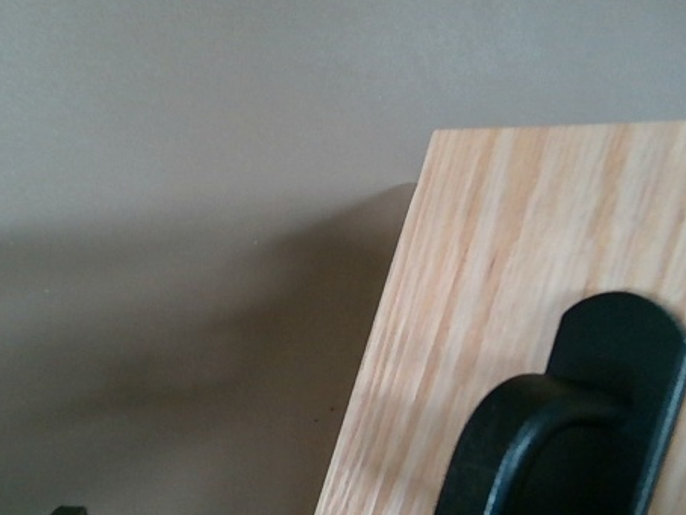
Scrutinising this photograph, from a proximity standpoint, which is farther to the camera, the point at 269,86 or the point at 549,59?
the point at 549,59

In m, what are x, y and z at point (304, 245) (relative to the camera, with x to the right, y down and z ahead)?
(-0.025, -0.007, 0.377)

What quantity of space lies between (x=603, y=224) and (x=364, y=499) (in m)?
0.111

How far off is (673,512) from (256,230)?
0.274 m

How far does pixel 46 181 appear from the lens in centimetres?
28.9

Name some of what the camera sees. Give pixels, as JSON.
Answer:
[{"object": "handle", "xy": [522, 491]}]

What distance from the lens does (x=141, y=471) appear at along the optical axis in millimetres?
337

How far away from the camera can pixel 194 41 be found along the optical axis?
32.1cm

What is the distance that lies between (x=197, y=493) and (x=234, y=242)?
0.163 m

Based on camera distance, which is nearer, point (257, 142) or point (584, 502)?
point (584, 502)

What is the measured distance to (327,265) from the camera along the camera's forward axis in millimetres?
389

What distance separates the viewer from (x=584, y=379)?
139mm

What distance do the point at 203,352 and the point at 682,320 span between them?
0.897 feet

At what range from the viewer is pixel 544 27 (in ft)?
1.510

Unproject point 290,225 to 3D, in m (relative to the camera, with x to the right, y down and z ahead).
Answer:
(-0.033, -0.020, 0.369)

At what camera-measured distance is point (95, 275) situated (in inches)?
12.15

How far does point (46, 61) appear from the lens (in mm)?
283

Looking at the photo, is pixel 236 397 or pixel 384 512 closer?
pixel 384 512
